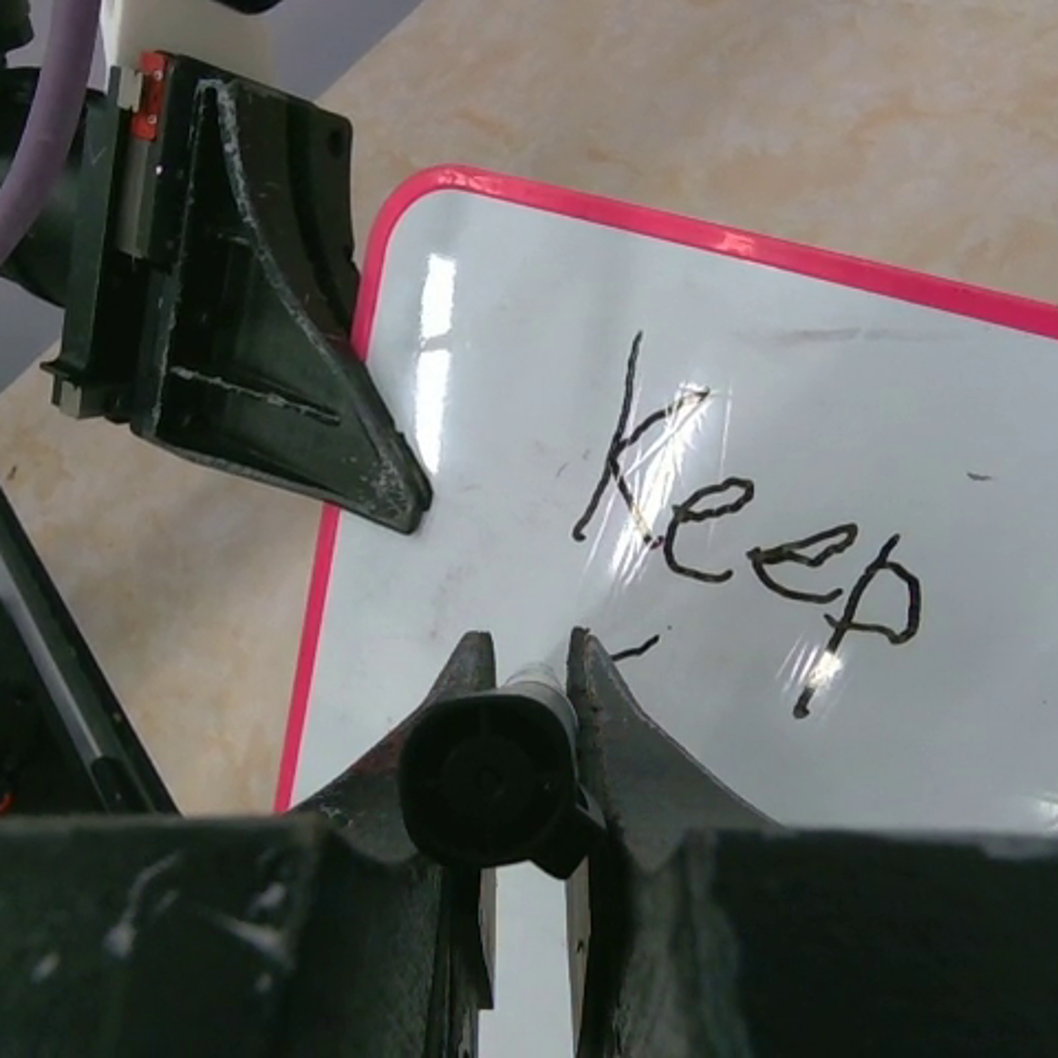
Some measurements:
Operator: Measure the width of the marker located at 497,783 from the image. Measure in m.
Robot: 0.016 m.
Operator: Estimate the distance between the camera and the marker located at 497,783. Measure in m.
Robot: 0.076 m.
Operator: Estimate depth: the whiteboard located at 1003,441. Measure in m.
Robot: 0.169 m.
